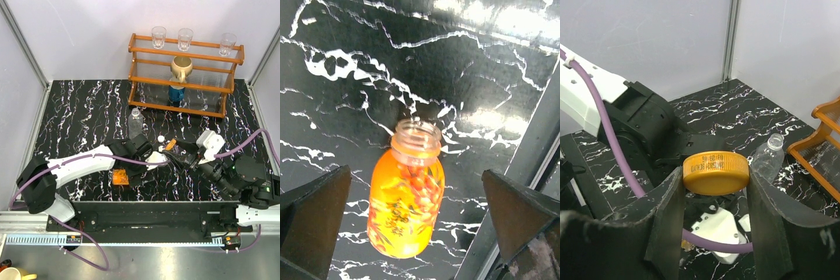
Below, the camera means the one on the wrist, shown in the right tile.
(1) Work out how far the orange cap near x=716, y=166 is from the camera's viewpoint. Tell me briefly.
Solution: It's about 119mm away.
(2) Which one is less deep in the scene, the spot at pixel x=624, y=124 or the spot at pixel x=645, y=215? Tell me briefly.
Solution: Pretty sure it's the spot at pixel x=645, y=215.
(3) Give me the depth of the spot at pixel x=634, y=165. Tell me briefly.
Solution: About 282mm from the camera.
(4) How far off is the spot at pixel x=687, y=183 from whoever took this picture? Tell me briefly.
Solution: I'd estimate 114mm.
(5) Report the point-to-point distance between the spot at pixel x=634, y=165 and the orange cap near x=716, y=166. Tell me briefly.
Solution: Roughly 186mm in a straight line.
